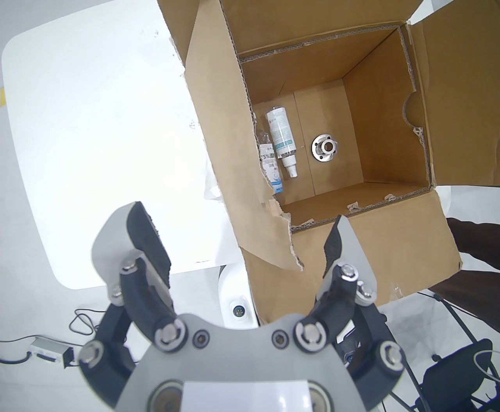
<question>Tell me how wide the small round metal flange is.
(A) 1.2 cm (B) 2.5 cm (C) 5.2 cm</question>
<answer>C</answer>
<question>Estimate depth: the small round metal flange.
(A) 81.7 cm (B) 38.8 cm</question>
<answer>B</answer>
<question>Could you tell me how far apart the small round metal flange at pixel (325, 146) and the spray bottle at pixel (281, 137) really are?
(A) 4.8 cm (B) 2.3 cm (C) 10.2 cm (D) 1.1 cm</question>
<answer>C</answer>
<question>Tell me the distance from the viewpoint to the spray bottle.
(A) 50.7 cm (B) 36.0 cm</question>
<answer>B</answer>
